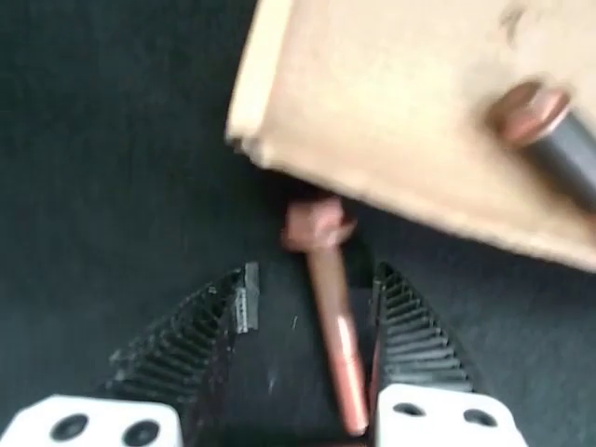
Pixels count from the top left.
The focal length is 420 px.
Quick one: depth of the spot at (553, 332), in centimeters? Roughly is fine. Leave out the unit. 14
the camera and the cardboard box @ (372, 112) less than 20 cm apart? yes
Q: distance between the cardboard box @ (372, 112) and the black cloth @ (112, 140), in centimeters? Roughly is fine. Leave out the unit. 8
